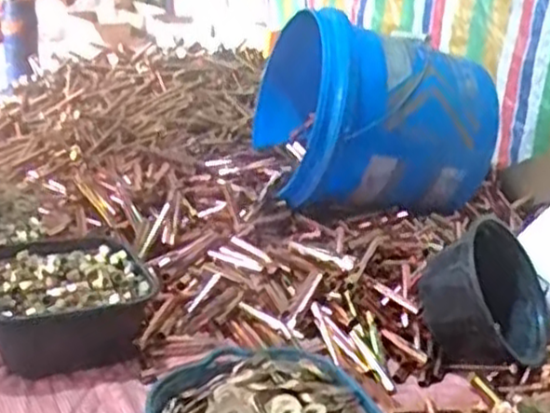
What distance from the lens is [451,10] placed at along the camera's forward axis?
1.40 meters

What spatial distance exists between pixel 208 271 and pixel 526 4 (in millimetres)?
757

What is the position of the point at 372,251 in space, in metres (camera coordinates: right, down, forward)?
(0.116, 0.053, 0.866)

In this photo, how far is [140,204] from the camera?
0.97 meters

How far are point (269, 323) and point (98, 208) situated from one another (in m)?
0.32

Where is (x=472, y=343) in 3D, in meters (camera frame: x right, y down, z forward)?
(0.211, 0.146, 0.785)

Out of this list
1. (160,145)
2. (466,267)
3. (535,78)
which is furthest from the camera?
(535,78)

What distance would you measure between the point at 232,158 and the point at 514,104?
0.54 m

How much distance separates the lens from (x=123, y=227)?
947 millimetres

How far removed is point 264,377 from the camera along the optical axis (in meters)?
0.65

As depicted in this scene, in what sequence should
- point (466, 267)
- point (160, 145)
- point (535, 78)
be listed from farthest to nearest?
point (535, 78) > point (160, 145) > point (466, 267)

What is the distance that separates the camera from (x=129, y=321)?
0.75 metres

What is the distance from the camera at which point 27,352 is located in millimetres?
703

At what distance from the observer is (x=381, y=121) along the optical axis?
0.92 metres

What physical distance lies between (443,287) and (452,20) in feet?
2.58

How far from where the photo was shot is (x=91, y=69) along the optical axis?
1407mm

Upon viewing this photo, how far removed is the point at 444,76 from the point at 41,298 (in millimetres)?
582

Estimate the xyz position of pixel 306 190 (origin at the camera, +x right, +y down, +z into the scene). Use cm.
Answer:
(4.1, -2.1, 95.4)

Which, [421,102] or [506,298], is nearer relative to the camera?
[506,298]

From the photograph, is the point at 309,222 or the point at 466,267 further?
the point at 309,222

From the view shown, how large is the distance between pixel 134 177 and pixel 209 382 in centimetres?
43.7

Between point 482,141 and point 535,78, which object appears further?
point 535,78

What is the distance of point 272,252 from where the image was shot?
0.87 metres
